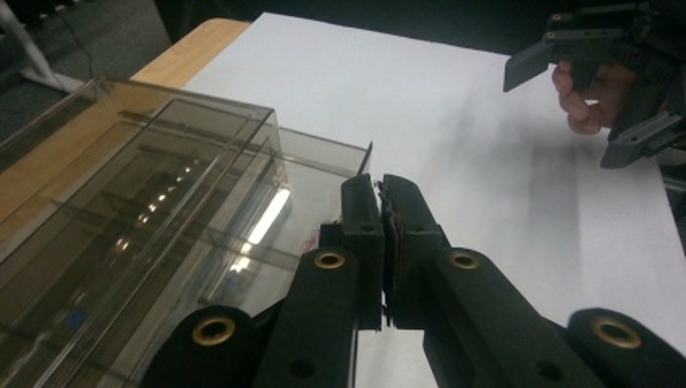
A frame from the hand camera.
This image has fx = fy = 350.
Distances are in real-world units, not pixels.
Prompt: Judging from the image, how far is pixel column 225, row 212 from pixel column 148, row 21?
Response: About 207.0 centimetres

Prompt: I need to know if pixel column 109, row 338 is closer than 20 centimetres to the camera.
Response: Yep

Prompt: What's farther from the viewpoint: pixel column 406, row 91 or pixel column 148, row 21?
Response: Pixel column 148, row 21

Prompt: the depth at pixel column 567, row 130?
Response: About 36.4 centimetres

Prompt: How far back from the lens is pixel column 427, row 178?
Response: About 32.1 centimetres

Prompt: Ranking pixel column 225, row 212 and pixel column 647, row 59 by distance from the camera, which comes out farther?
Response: Pixel column 647, row 59

